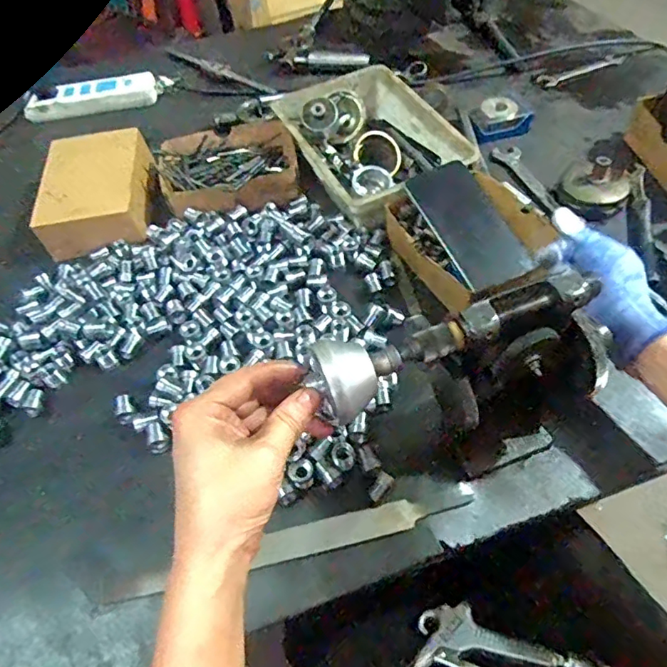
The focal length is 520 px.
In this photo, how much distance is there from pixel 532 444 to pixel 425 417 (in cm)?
9.5

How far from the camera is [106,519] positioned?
1.462 ft

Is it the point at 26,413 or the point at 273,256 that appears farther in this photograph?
the point at 273,256

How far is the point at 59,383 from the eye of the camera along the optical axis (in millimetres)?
532

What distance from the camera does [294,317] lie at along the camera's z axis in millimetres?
550

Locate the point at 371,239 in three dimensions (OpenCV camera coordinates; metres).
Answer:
(0.045, -0.110, 0.610)

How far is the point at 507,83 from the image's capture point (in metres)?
0.817

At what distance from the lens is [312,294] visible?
565mm

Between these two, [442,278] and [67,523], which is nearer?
[67,523]

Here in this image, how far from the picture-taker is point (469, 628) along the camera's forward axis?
501mm

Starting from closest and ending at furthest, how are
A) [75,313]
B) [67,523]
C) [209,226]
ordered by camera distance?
1. [67,523]
2. [75,313]
3. [209,226]

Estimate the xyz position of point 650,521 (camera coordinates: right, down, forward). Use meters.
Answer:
(0.612, 0.362, 1.007)

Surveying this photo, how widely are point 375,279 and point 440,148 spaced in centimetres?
21.6

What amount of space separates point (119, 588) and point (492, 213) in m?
0.511

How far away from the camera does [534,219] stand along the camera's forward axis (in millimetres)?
574

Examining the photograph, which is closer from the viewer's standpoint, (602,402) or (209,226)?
(602,402)

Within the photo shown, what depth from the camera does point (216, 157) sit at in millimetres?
697

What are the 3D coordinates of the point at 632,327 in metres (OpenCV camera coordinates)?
(0.242, -0.005, 0.422)

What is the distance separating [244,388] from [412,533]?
208 millimetres

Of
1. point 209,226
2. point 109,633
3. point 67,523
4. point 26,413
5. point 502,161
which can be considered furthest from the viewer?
point 502,161

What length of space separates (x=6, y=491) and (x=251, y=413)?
28.9cm

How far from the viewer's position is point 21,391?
0.521m

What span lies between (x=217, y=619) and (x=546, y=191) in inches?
24.07
